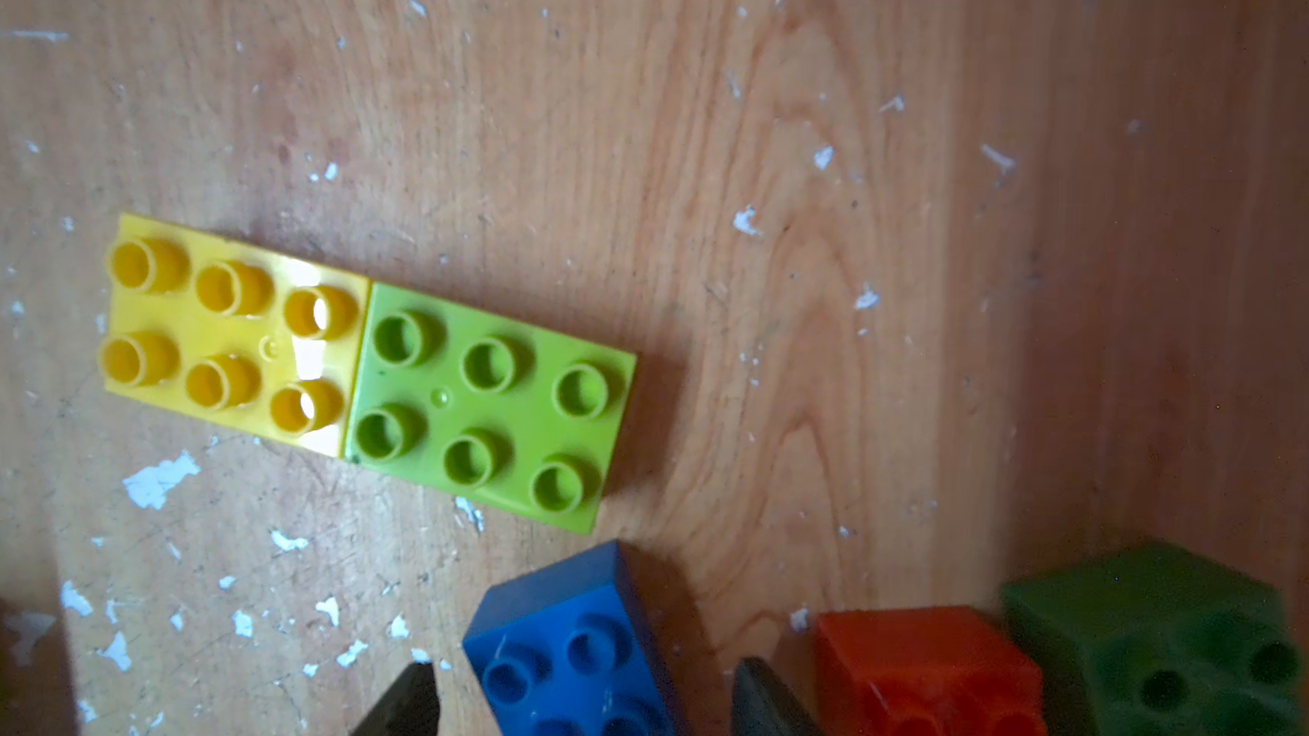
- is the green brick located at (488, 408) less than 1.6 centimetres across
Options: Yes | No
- No
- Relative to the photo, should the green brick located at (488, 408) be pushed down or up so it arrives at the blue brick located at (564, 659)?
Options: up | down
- down
